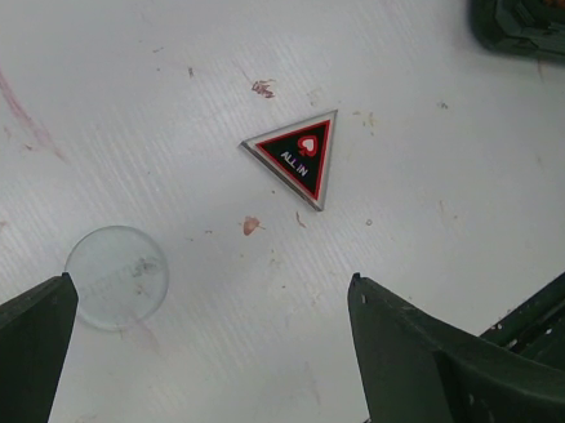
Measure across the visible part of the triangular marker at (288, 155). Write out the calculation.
Actual size: about 5.6 cm
Edges: (248, 150), (329, 161)
Size in pixels = sqrt((329 - 248)^2 + (161 - 150)^2) = 82 px
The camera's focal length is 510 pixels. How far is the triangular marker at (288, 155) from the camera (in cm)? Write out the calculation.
Distance = focal length * actual size / size in pixels = 510 * 5.6 / 82 = 34.8 cm
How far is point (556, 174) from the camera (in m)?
0.39
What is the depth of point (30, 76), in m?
0.30
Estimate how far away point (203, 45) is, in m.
0.33
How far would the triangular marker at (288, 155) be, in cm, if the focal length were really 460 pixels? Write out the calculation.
Distance = focal length * actual size / size in pixels = 460 * 5.6 / 82 = 31.4 cm
